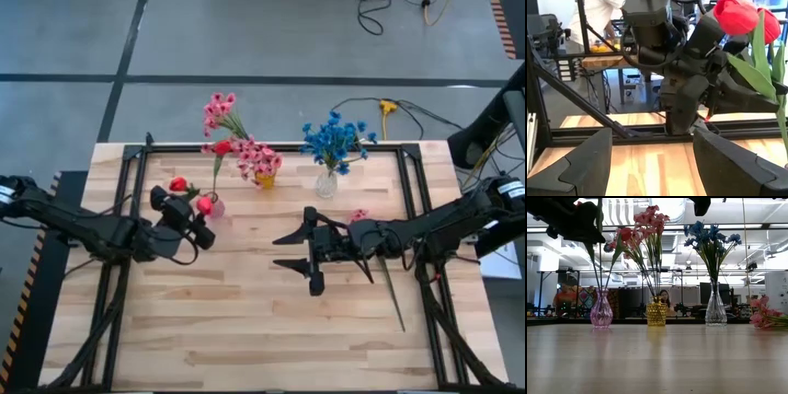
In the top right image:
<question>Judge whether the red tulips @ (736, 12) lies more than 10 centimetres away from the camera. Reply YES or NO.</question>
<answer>YES.</answer>
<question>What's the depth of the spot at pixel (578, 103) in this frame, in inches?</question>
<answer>Approx. 21.8 inches.</answer>
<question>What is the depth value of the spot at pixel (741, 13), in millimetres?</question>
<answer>Approx. 260 millimetres.</answer>
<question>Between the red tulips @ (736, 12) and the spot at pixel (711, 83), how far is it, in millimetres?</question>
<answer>Approx. 83 millimetres.</answer>
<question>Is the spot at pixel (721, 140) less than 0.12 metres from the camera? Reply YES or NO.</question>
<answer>YES.</answer>
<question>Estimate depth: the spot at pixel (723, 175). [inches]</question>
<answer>Approx. 3.2 inches.</answer>
